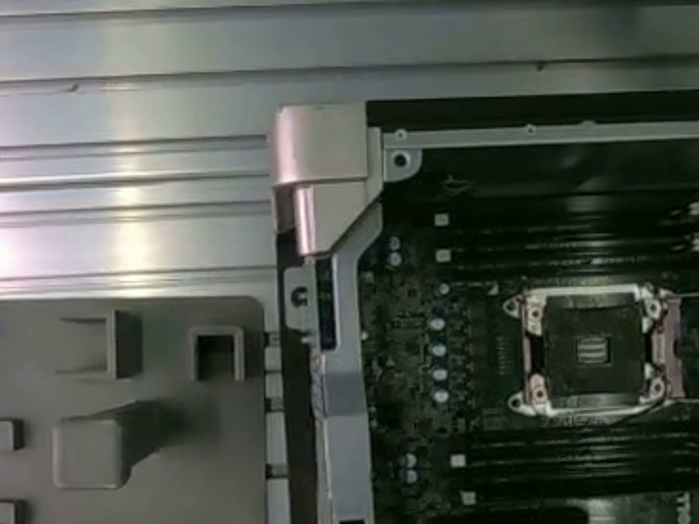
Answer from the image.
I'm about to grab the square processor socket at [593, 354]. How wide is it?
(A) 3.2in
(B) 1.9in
A

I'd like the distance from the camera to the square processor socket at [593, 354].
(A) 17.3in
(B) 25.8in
A

